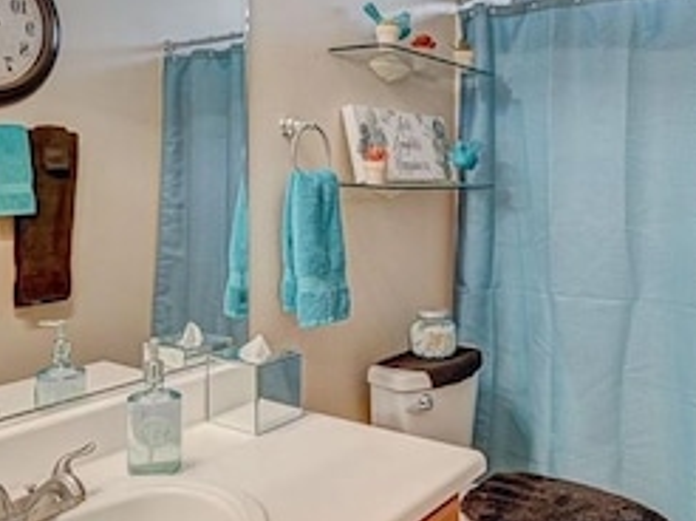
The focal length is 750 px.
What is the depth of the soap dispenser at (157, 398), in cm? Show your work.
Opposite edges: (155, 339), (154, 475)
Real size ≈ 22.7 cm
Size in the image = √((155 − 154)² + (475 − 339)²) = 136 px
Depth = focal length × real size ÷ size in the image = 750 × 22.7 ÷ 136 = 125.2 cm
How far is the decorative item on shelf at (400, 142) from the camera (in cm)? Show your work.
Opposite edges: (346, 140), (453, 140)
Real size ≈ 30.8 cm
Size in the image = 453 − 346 = 107 px
Depth = focal length × real size ÷ size in the image = 750 × 30.8 ÷ 107 = 215.9 cm
